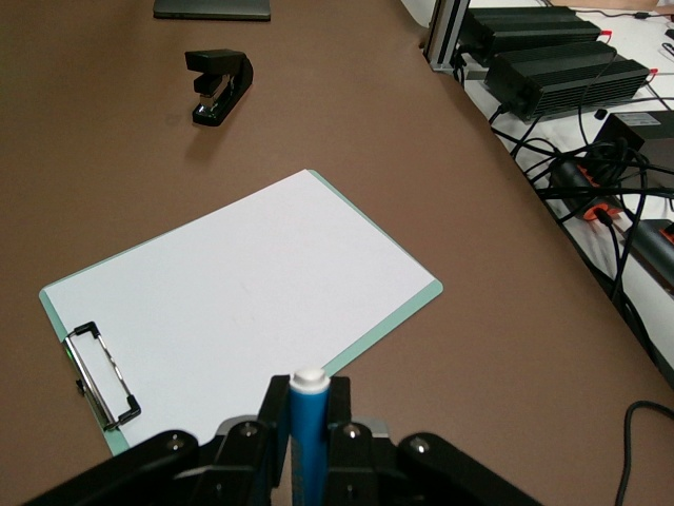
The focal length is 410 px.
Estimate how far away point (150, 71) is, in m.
0.62
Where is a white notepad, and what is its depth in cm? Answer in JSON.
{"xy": [279, 284], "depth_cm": 39.2}
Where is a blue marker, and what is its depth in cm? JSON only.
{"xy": [310, 384], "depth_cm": 14.4}
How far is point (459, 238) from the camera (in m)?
0.46
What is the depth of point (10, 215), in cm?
41.4
